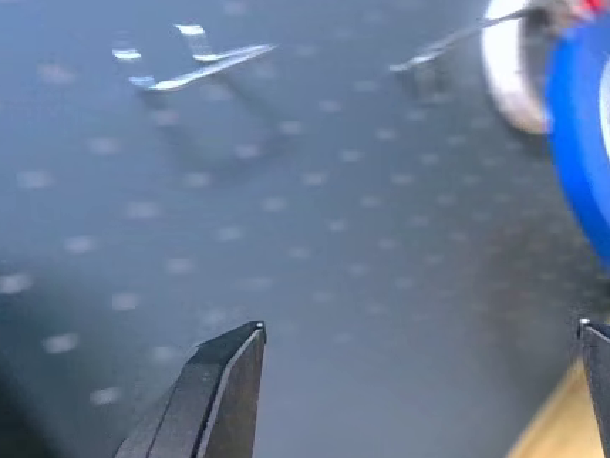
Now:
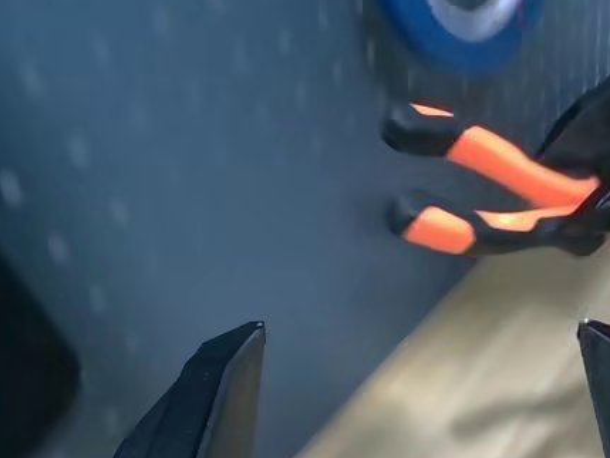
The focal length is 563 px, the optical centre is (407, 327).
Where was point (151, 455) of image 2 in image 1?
on the gripper
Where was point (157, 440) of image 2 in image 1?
on the gripper
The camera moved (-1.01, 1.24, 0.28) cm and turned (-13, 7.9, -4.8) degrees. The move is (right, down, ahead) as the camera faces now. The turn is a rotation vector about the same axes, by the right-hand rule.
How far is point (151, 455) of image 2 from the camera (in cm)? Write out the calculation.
In image 1: it moves with the camera, so can't triangulate
Depth by eye ~ 8.2 cm
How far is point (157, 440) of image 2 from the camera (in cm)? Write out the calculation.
In image 1: it moves with the camera, so can't triangulate
Depth by eye ~ 8.5 cm
